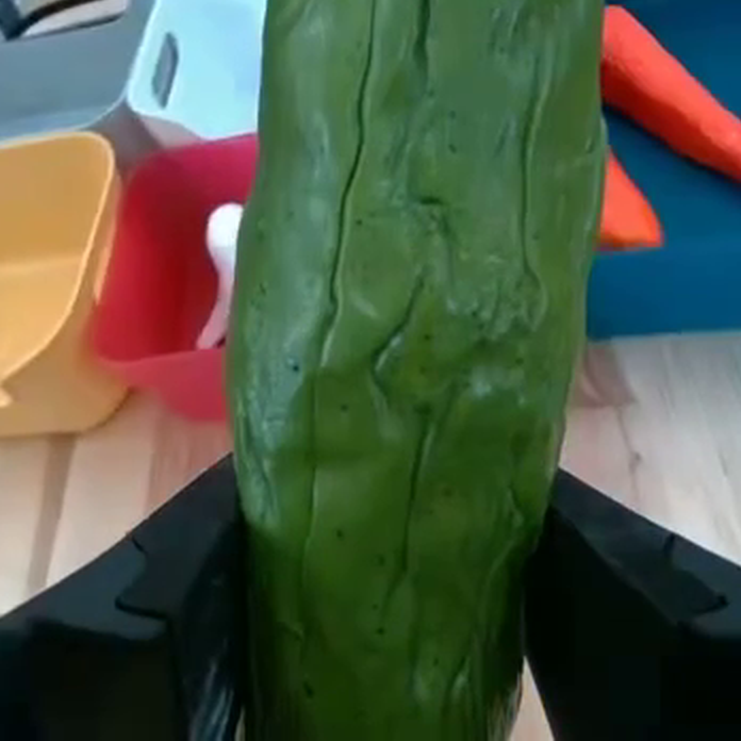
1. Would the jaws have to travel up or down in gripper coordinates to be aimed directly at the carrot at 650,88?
Up
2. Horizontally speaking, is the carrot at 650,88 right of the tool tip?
Yes
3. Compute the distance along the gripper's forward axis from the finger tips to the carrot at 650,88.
0.275m
